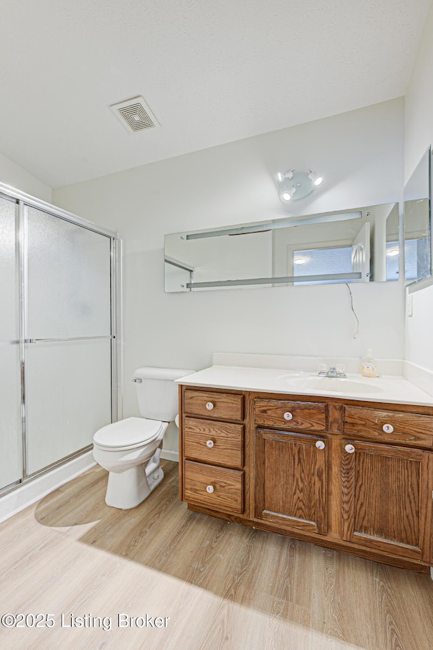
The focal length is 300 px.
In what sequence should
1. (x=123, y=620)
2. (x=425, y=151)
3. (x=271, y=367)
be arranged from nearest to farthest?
(x=123, y=620) < (x=425, y=151) < (x=271, y=367)

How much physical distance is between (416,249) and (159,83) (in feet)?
5.65

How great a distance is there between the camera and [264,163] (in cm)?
207

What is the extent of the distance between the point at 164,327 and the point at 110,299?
561 millimetres

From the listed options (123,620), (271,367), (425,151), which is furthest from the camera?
(271,367)

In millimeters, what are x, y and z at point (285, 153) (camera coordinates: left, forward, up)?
(-469, 2016, 1163)

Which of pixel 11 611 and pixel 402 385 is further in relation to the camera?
pixel 402 385

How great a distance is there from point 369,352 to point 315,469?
2.56 ft

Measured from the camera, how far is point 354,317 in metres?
1.86

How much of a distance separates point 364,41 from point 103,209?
2.11 m

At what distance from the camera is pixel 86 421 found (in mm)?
2334

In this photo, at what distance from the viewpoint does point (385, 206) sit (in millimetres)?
1764

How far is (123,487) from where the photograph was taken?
1.82 meters

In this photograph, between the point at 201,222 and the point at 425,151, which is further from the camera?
the point at 201,222

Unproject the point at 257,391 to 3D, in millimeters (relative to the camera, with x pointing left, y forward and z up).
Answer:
(-206, 1497, -333)

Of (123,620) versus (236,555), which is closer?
(123,620)

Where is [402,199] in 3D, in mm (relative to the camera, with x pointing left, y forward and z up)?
(-1100, 1765, 746)

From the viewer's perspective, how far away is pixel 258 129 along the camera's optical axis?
2045mm

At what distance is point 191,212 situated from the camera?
2.29m

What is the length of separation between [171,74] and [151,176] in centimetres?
81

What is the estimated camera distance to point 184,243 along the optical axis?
89.3 inches

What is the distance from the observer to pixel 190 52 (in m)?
1.57

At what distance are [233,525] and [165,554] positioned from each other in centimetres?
41
